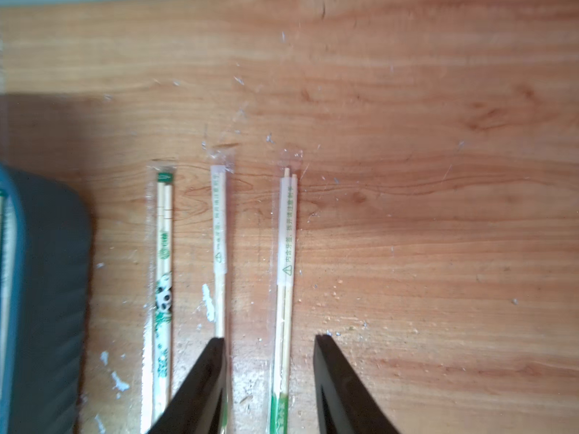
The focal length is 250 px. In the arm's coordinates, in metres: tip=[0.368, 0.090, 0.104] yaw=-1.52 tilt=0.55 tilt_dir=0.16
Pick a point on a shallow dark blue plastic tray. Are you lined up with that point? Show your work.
Shallow dark blue plastic tray: pixel (35, 407)
Where the gripper would land: (280, 292)
Error right in the picture ≈ -0.144 m
Error up in the picture ≈ -0.055 m
Picture right, in the arm's axes = (cos(yaw), sin(yaw)) = (cos(-1.52), sin(-1.52)) = (0.051, -0.999)
Picture up, in the arm's axes = (-sin(yaw), cos(yaw)) = (0.999, 0.051)
Move = error right · picture right + error up · picture up = -0.144 · (0.051, -0.999) + (-0.055) · (0.999, 0.051) = (-0.062, 0.141) m
Goal = tip + move = (0.368, 0.090) + (-0.062, 0.141) = (0.306, 0.231) m
Length of the move = √((-0.062)² + 0.141²) = 0.154 m
Lined up (within 0.02 m)? 0.154 ≥ 0.02, so no
